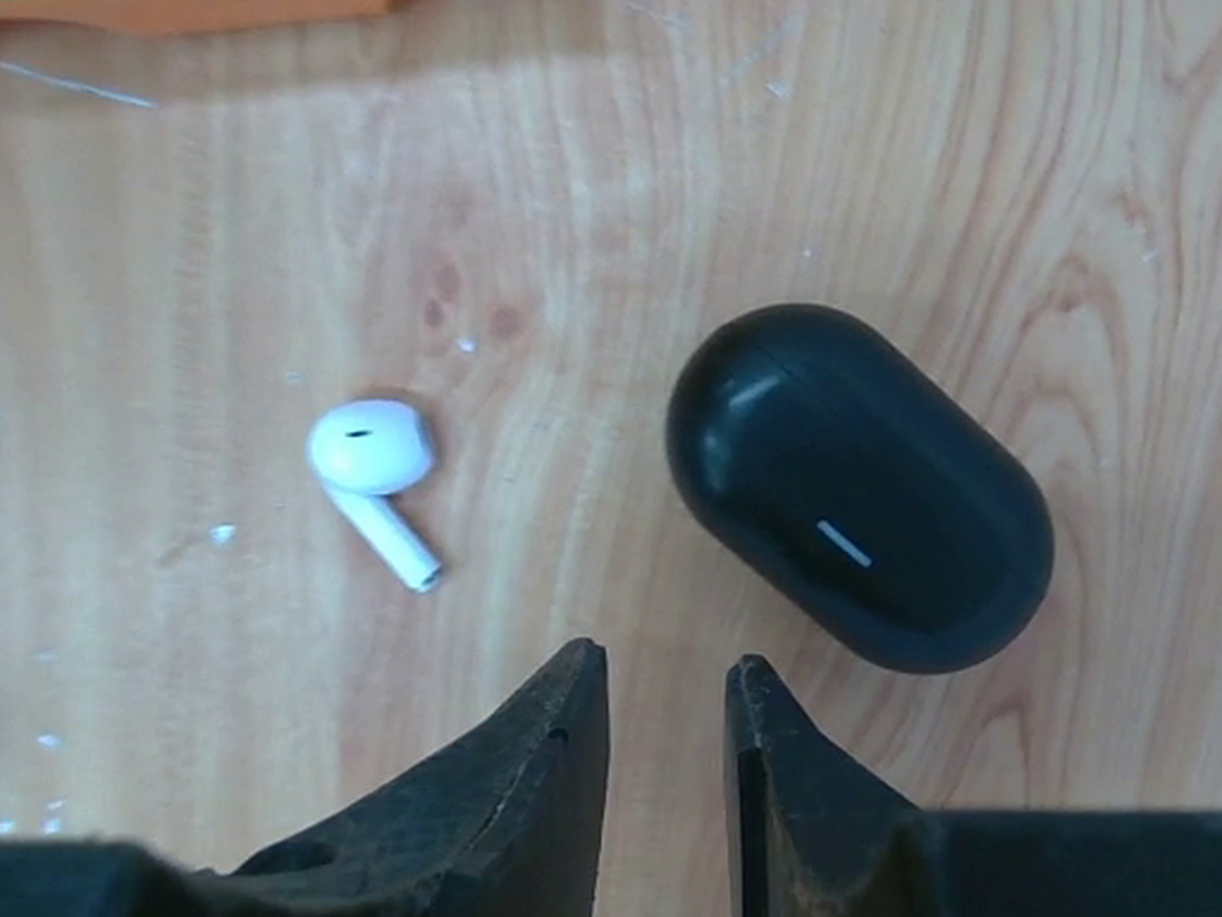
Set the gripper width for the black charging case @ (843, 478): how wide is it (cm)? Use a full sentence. The real width of the black charging case @ (843, 478) is roughly 3.7 cm.
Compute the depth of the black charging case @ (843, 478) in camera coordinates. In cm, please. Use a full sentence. From the viewpoint of this photo, the black charging case @ (843, 478) is 14.9 cm away.
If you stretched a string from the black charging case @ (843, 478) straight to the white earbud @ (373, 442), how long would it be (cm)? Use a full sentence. Measured in 3D, the distance from the black charging case @ (843, 478) to the white earbud @ (373, 442) is 7.2 cm.
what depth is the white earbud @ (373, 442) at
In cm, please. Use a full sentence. The white earbud @ (373, 442) has a depth from the camera of 15.8 cm.
